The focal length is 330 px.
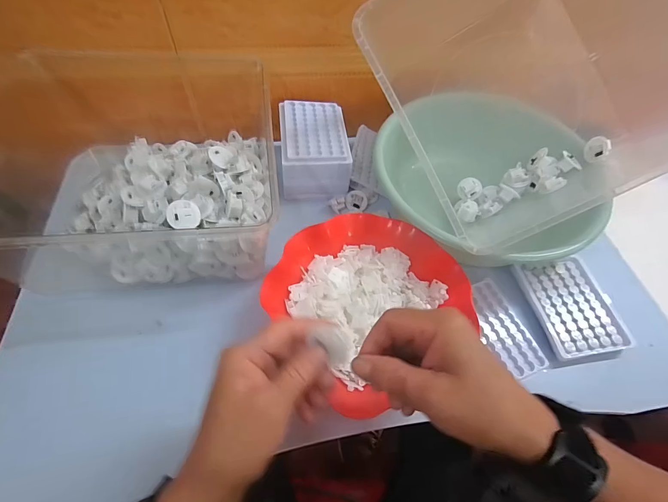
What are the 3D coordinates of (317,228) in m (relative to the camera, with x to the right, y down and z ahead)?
(-0.020, -0.027, 0.411)

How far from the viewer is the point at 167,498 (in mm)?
198

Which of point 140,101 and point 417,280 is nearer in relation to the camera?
point 417,280

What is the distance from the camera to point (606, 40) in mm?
407

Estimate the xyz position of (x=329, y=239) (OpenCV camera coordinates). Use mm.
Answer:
(-6, -15, 421)

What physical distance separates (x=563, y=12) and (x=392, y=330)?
0.496 m

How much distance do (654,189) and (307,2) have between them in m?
0.683

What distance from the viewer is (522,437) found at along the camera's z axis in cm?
18.7

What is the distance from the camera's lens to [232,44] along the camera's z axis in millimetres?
465

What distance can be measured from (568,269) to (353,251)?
0.294 metres

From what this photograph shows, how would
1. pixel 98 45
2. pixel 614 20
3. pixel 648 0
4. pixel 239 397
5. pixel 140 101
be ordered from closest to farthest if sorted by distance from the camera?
pixel 239 397, pixel 648 0, pixel 614 20, pixel 98 45, pixel 140 101

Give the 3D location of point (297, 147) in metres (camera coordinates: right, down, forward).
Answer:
(-0.050, -0.144, 0.462)

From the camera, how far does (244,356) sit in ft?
0.721

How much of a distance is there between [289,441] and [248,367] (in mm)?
149

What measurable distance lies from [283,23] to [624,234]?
66.7cm

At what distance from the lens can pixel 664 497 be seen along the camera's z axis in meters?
0.197

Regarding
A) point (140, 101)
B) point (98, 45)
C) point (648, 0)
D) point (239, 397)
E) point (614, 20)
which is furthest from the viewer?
point (140, 101)

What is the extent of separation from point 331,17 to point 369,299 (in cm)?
37.8

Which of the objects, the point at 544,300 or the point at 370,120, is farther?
the point at 370,120

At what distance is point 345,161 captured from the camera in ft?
1.518

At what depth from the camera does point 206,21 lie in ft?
1.421

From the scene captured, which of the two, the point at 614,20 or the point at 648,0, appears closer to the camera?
the point at 648,0

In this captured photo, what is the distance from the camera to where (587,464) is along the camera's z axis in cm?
18.5
